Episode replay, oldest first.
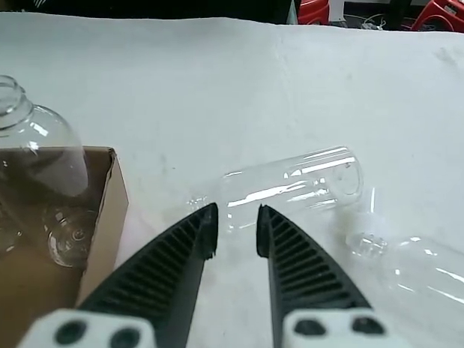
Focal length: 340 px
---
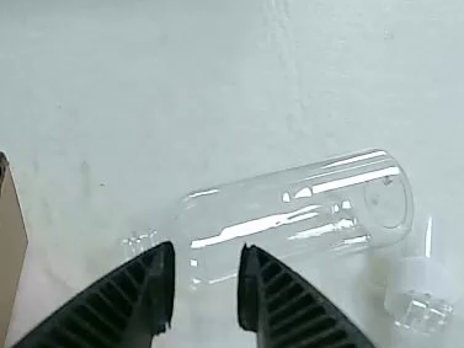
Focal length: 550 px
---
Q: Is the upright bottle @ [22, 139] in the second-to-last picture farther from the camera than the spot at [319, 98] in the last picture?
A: no
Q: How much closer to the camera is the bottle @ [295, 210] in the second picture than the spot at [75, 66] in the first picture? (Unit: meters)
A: 0.077 m
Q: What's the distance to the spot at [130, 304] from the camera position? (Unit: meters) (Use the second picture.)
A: 0.111 m
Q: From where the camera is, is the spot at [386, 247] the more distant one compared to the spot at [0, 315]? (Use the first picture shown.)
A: yes
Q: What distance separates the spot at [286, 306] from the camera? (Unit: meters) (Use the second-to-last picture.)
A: 0.084 m
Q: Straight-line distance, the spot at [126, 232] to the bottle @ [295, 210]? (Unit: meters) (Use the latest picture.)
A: 0.076 m
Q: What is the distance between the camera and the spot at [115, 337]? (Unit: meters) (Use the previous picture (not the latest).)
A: 0.070 m
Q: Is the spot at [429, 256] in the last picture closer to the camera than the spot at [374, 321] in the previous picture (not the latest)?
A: no
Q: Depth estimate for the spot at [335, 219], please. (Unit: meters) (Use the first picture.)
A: 0.230 m
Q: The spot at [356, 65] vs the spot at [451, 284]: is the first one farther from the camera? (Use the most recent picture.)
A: yes
